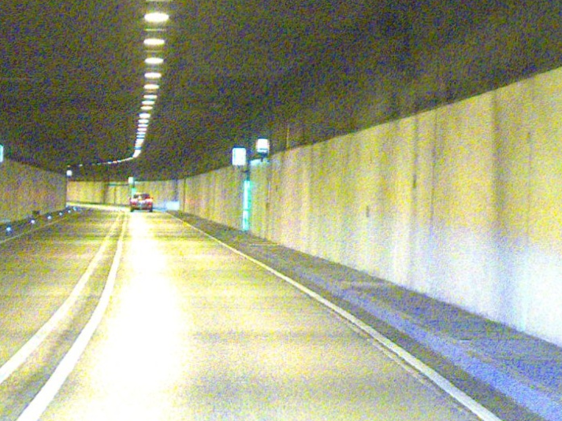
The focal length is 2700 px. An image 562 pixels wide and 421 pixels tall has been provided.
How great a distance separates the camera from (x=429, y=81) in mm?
42059

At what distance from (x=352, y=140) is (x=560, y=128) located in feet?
104

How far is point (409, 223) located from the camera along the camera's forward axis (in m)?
44.7

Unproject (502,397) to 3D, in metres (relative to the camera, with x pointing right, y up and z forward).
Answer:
(1.64, -1.38, 19.97)

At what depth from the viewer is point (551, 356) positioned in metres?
23.2

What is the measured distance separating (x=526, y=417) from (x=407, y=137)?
2743 cm

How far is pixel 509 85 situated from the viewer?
32.0m

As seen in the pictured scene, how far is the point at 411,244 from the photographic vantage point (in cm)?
4365

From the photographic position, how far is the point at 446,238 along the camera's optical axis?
38969 mm

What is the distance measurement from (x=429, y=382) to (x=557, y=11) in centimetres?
697

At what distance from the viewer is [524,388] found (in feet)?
68.7

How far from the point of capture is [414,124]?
146 feet

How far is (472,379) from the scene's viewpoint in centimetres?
2216

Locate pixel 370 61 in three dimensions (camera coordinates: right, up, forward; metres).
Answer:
(1.84, 3.07, 56.11)

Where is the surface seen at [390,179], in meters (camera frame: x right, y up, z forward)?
(1.98, 0.55, 48.68)
